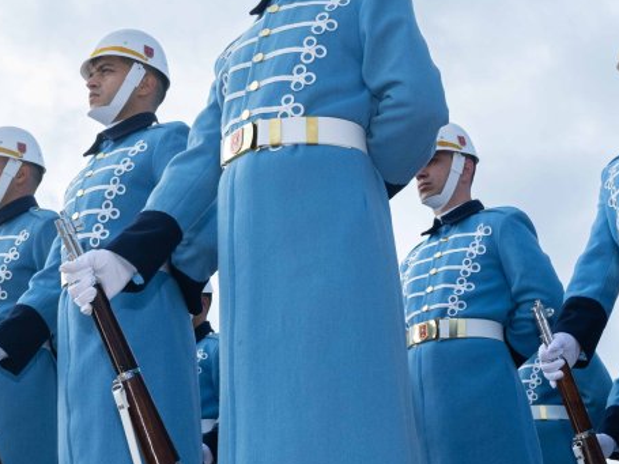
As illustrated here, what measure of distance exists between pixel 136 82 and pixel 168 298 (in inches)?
69.1

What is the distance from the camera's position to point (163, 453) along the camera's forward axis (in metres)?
5.03

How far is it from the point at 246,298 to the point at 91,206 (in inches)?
94.9

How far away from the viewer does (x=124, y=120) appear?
7249 millimetres

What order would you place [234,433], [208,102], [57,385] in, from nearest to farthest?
[234,433]
[208,102]
[57,385]

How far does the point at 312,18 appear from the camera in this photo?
4896mm

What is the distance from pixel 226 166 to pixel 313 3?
66 cm

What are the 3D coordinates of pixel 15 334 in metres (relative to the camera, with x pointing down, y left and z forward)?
(0.48, 1.38, 6.67)

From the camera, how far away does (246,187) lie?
4.64 meters

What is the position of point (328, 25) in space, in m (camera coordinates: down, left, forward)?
(-0.71, -0.06, 4.84)

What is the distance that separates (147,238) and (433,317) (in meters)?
2.58

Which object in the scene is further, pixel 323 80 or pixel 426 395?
pixel 426 395

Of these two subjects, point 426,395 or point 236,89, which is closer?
point 236,89

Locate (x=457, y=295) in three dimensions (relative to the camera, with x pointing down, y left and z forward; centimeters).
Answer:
(33, -76, 736)

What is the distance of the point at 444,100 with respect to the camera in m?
4.74

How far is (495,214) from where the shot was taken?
766 cm

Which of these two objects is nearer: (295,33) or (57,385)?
(295,33)

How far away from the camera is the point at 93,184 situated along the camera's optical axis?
681cm

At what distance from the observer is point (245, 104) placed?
4.90 metres

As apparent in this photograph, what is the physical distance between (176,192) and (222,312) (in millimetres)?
790

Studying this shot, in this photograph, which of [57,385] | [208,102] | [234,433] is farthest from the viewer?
[57,385]

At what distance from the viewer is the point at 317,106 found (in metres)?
4.68

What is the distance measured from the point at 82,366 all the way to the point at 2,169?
2.75 m
